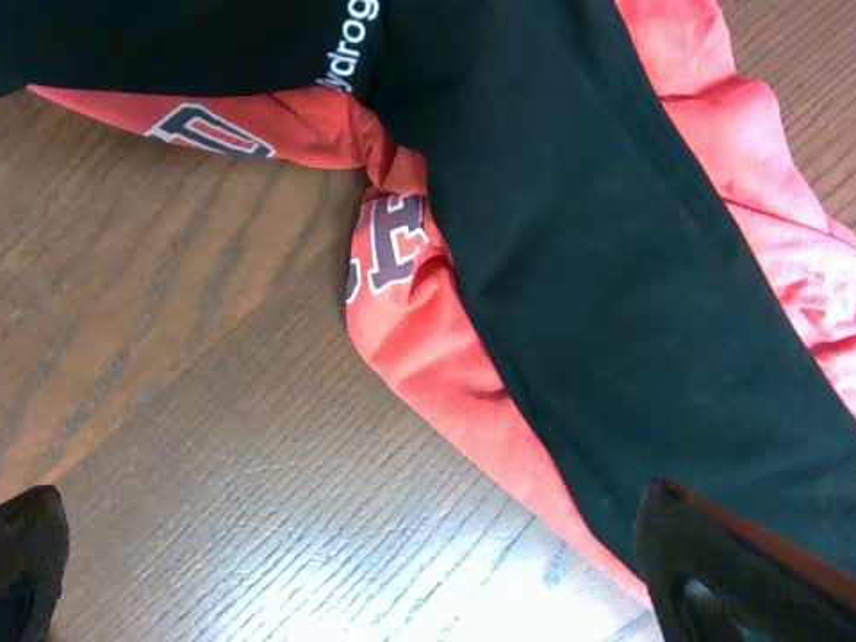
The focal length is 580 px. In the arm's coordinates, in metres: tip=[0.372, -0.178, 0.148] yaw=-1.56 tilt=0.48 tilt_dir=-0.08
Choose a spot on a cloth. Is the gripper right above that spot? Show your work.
Cloth: pixel (847, 295)
Where the gripper would land: (331, 418)
Gap right in the image ≈ 0.225 m
Gap up in the image ≈ 0.053 m
Image right, in the arm's axes = (cos(yaw), sin(yaw)) = (cos(-1.56), sin(-1.56)) = (0.011, -1.000)
Image up, in the arm's axes = (-sin(yaw), cos(yaw)) = (1.000, 0.011)
Move = gap right × image right + gap up × image up = 0.225 × (0.011, -1.000) + 0.053 × (1.000, 0.011) = (0.055, -0.224) m
New position = tip + move = (0.372, -0.178) + (0.055, -0.224) = (0.427, -0.402) m
Distance to move = √(0.055² + (-0.224)²) = 0.231 m
Lined up (within 0.02 m)? 0.231 ≥ 0.02, so no
